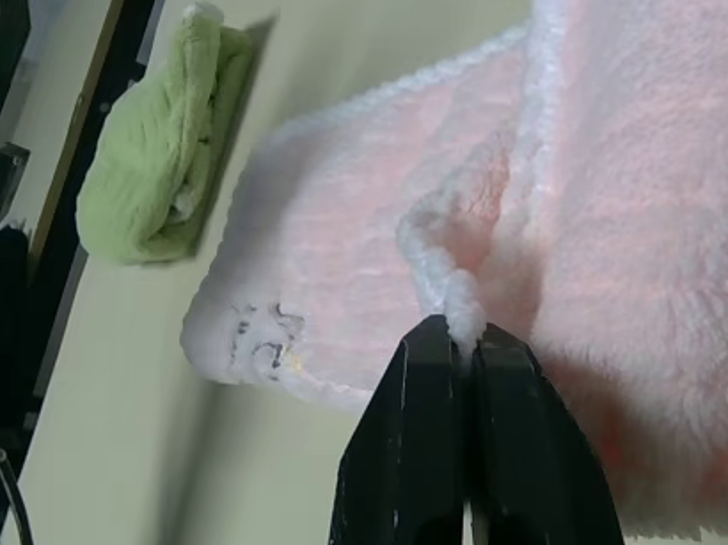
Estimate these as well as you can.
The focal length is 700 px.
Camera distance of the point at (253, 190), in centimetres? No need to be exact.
about 32 centimetres
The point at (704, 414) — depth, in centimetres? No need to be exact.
about 10 centimetres
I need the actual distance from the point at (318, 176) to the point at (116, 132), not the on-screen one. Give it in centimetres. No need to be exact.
about 24 centimetres
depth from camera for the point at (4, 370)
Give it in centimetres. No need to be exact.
about 98 centimetres
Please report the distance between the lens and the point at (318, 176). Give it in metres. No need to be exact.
about 0.28 metres
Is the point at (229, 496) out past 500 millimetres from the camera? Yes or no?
no
